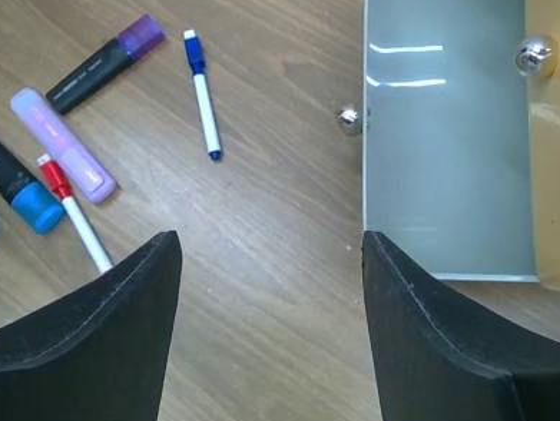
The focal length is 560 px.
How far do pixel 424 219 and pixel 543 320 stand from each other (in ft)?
0.340

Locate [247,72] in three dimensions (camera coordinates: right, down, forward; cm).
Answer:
(-2.7, -11.2, 44.8)

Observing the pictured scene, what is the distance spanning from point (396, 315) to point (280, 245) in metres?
0.310

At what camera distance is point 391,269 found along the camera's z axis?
11.3 centimetres

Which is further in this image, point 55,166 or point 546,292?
point 55,166

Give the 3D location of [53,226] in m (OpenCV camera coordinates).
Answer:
(-0.172, 0.012, 0.432)

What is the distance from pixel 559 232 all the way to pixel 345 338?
6.73 inches

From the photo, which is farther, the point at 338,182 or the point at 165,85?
the point at 165,85

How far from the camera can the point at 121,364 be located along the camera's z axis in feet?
0.332

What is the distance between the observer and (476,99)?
0.396 meters

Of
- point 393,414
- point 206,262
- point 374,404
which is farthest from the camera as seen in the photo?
point 206,262

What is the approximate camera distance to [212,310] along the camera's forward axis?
1.324 ft

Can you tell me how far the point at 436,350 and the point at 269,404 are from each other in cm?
32.9

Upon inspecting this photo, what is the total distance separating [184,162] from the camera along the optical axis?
43.4 centimetres

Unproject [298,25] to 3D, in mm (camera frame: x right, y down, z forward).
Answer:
(15, -153, 454)

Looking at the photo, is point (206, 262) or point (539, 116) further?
point (206, 262)

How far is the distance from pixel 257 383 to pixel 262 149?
0.551 feet

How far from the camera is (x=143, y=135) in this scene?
1.455ft

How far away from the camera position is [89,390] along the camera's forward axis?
0.087m

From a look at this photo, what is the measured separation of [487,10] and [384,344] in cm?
33.3

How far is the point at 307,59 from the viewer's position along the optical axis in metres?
0.445

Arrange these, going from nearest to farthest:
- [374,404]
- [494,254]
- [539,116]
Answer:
1. [539,116]
2. [494,254]
3. [374,404]

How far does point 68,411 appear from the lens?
7.9 centimetres
